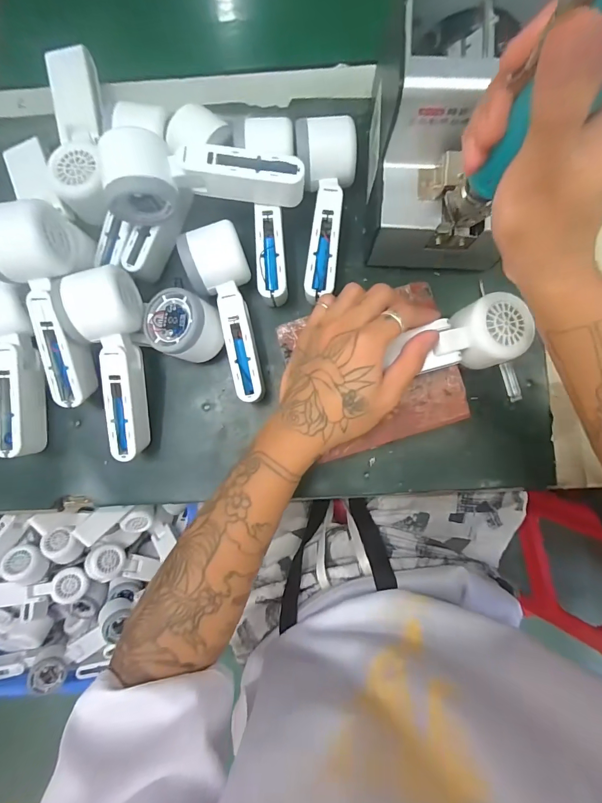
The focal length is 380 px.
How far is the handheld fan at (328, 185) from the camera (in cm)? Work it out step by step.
Edge pixels: (322, 116), (332, 292)
Actual size ≈ 16.3 cm
Apparent size = √((332 - 322)² + (292 - 116)²) = 176 px
Distance = focal length × actual size / apparent size = 380 × 16.3 / 176 = 35.2 cm
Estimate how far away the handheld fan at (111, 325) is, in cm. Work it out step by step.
Edge pixels: (86, 270), (147, 448)
Actual size ≈ 16.9 cm
Apparent size = √((147 - 86)² + (448 - 270)²) = 188 px
Distance = focal length × actual size / apparent size = 380 × 16.9 / 188 = 34.2 cm
